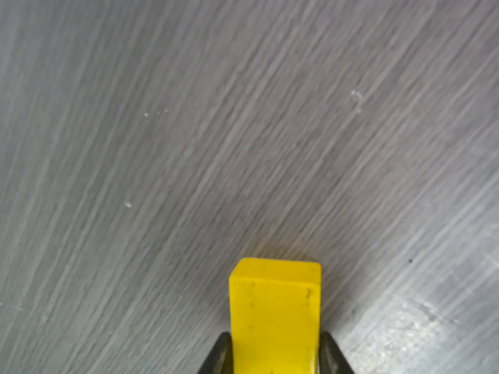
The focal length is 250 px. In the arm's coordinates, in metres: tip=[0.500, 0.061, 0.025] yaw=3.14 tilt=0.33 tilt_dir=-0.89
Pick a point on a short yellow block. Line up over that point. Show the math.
Short yellow block: at (274, 287)
Spot straight below the gripper: (283, 343)
Gap right in the picture: about -0.002 m
Gap up in the picture: about 0.026 m
Picture right, in the arm's axes = (cos(yaw), sin(yaw)) = (cos(3.14), sin(3.14)) = (-1.000, 0.002)
Picture up, in the arm's axes = (-sin(yaw), cos(yaw)) = (-0.002, -1.000)
Move = gap right * picture right + gap up * picture up = -0.002 * (-1.000, 0.002) + 0.026 * (-0.002, -1.000) = (0.002, -0.026) m
Goal = tip + move = (0.500, 0.061) + (0.002, -0.026) = (0.502, 0.035) m
Distance to move = sqrt(0.002^2 + (-0.026)^2) = 0.026 m
Already lined up (within 0.02 m)? 0.026 >= 0.02, so no
